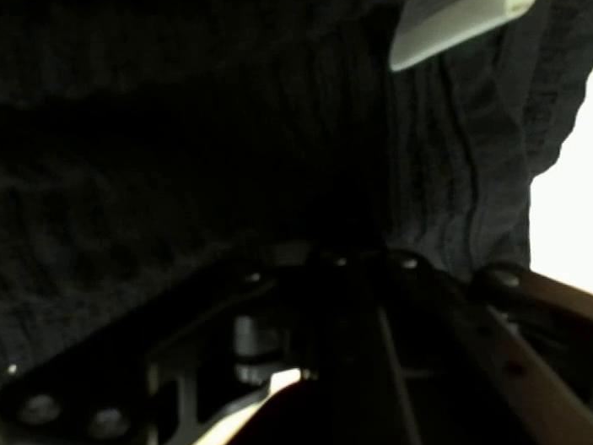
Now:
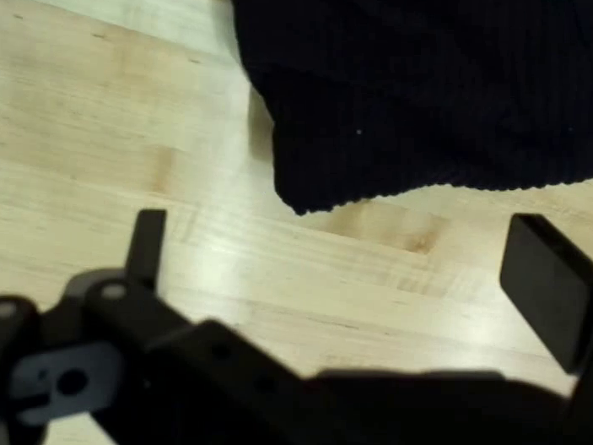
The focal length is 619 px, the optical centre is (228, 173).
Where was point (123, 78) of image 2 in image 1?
hidden
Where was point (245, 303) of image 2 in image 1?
out of view
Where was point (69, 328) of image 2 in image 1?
on the gripper
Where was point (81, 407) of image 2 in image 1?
on the gripper
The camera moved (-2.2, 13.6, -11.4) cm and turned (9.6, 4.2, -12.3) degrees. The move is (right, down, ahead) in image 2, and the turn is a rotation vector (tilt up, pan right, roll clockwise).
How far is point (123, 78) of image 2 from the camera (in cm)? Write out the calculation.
Match in image 1: hidden, so can't triangulate
Depth ≈ 31.1 cm
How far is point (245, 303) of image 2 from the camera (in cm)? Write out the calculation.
Match in image 1: out of view, so can't triangulate
Depth ≈ 38.0 cm
